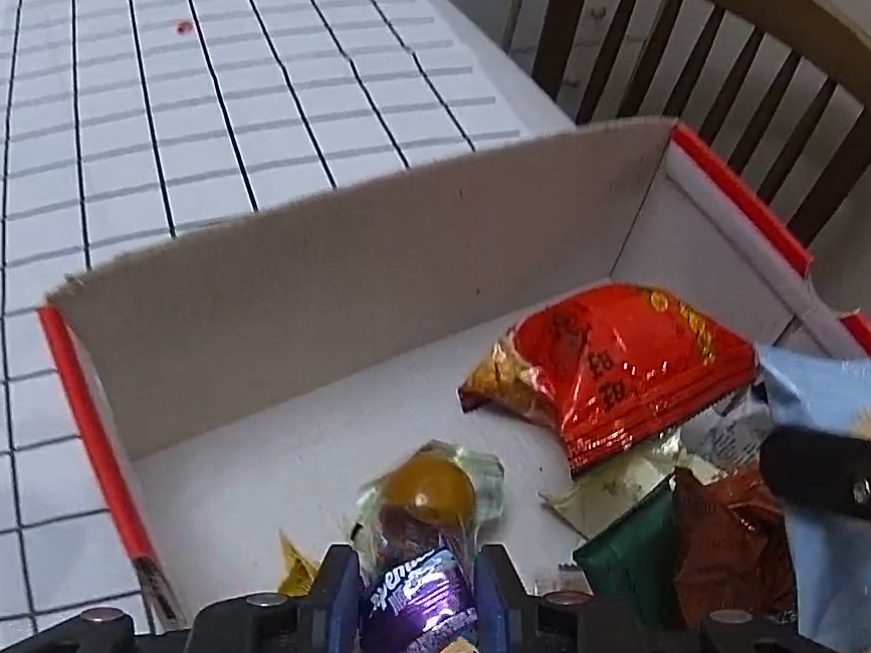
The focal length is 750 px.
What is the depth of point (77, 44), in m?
0.476
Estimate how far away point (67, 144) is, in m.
0.412
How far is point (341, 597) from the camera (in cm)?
11.8
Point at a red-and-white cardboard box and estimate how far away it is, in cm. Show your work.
Location: (247, 370)
Opposite edges: (415, 170), (537, 578)
Apparent span = sqrt((537 - 415)^2 + (578 - 170)^2) = 426 px
True span: about 17.0 cm
Distance from the camera = focal length * true span / apparent span = 750 * 17.0 / 426 = 29.9 cm
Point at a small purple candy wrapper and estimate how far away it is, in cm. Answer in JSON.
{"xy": [420, 605], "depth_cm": 14.1}
